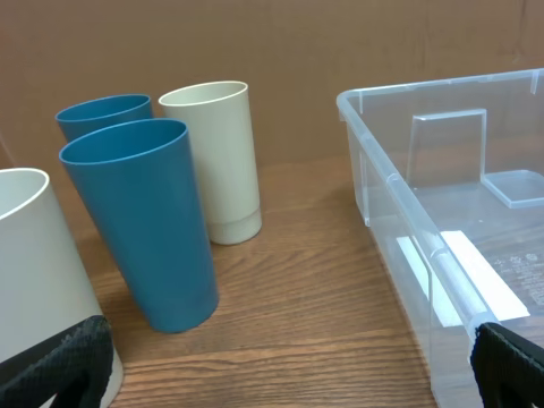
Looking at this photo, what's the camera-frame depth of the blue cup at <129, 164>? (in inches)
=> Approximately 9.1 inches
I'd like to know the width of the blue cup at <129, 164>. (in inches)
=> Approximately 2.9 inches
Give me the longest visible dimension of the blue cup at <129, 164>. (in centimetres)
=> Approximately 17.9 centimetres
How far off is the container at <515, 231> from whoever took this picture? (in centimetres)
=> Approximately 38.4 centimetres
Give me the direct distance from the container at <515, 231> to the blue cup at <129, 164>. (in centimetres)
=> Approximately 37.1 centimetres
